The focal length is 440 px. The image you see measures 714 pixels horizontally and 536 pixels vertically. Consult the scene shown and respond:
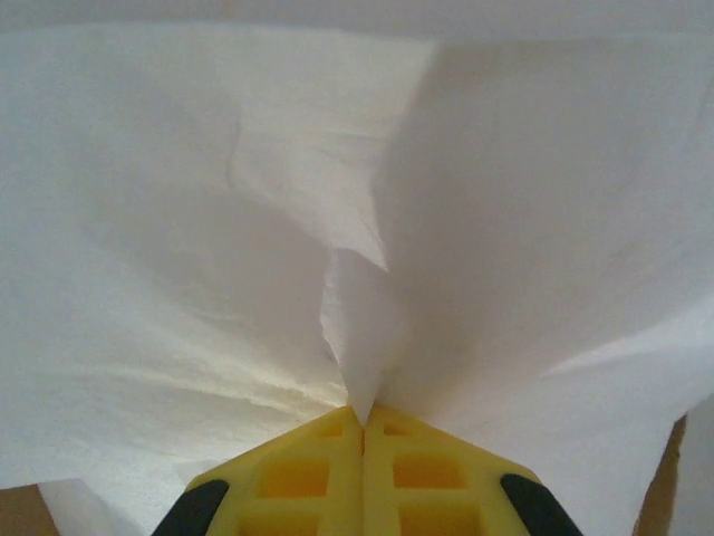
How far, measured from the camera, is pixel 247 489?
6.1cm

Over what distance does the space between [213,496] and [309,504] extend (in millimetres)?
13

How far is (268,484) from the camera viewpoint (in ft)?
0.219

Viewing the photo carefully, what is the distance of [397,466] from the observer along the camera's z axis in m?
0.070

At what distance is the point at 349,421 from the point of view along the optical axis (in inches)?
3.28

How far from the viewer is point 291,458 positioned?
0.071 m

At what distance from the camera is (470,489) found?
0.061 meters

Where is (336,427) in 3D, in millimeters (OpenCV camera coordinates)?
(-4, 30, 82)

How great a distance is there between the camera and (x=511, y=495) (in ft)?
0.191

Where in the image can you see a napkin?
[335,201]

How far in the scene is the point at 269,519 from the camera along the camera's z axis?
0.058 metres

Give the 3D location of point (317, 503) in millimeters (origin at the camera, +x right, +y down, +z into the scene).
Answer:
(-5, 32, 59)
